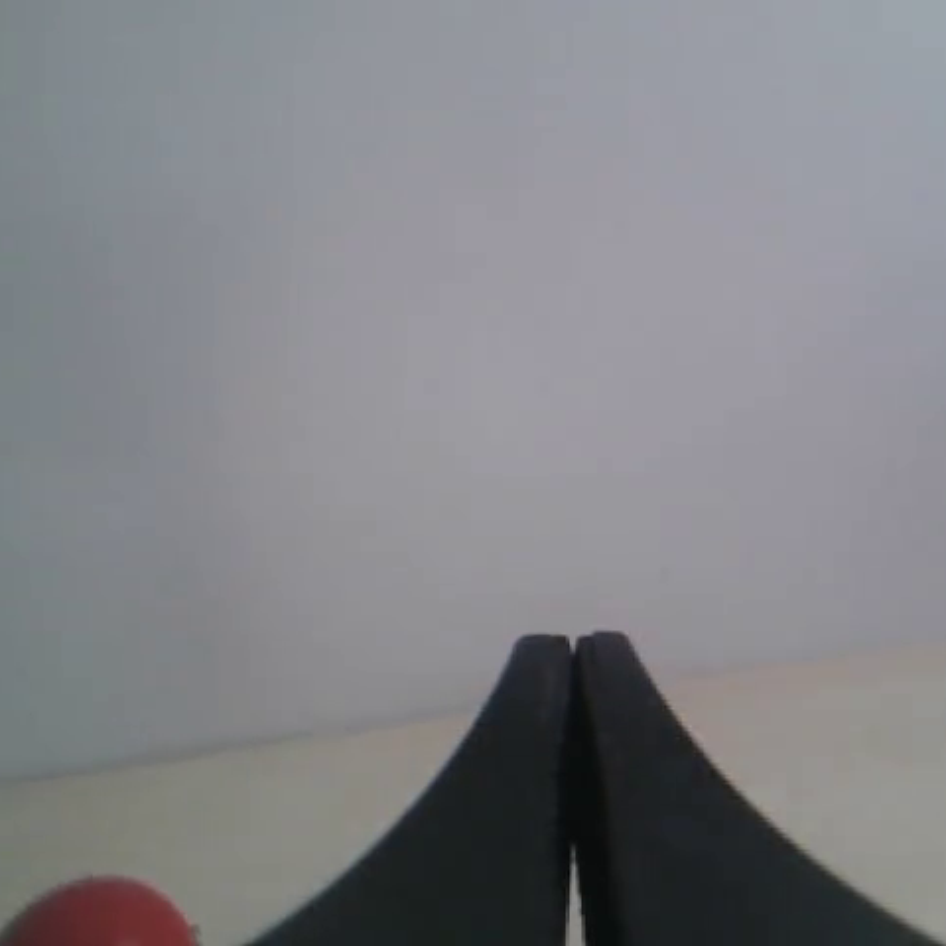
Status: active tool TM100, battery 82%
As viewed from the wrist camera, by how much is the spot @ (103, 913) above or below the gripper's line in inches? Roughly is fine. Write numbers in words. Down by eleven inches.
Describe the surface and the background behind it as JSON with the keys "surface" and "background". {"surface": "plain, pale beige", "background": "plain, light grey"}
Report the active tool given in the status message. The active tool is TM100.
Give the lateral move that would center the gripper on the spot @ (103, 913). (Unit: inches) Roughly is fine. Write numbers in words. Left by eight inches.
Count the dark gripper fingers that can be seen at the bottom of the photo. There are two dark gripper fingers.
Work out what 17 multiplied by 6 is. 17 multiplied by 6 is 102.
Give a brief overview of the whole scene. Two dark gripper fingers reach up from the bottom of the view, close together, over a pale beige surface. A rounded red object is partly visible in the bottom left corner, and a plain grey background fills most of the picture.
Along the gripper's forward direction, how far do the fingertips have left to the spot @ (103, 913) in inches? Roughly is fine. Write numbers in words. Nine inches.
